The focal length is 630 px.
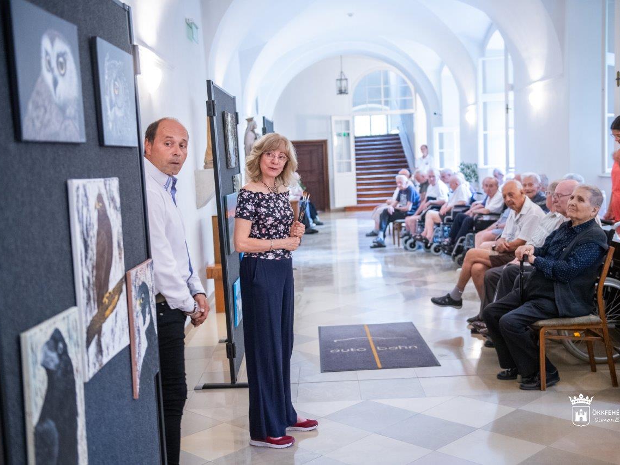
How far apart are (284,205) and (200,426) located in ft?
4.68

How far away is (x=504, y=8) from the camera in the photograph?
9.09 metres

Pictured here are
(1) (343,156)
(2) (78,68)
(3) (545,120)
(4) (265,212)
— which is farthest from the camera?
(1) (343,156)

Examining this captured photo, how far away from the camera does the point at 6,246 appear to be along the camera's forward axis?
1.21m

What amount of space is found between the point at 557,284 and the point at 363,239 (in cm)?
869

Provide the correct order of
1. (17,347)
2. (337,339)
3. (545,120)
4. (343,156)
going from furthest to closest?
(343,156), (545,120), (337,339), (17,347)

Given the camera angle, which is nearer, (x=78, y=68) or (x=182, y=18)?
(x=78, y=68)

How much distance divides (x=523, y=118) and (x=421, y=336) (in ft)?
19.0

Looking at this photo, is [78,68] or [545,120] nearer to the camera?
[78,68]

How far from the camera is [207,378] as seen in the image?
453 cm

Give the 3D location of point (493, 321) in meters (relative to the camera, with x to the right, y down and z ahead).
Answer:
(1.23, 0.60, 4.22)

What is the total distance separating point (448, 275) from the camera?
27.2ft

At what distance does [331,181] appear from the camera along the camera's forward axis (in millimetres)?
20306

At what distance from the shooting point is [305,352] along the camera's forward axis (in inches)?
201

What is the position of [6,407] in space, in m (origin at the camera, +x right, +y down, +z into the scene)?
(-0.57, 0.33, 1.19)

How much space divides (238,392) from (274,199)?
1.63 meters

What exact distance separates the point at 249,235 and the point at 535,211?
118 inches

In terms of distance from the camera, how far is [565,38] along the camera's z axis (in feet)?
25.9

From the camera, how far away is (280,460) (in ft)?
10.5

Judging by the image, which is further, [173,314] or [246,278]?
[246,278]

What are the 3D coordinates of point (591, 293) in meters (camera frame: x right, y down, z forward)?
(1.80, 0.39, 4.01)

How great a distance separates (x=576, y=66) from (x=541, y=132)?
4.55ft

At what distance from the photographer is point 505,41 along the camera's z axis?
9.89 m
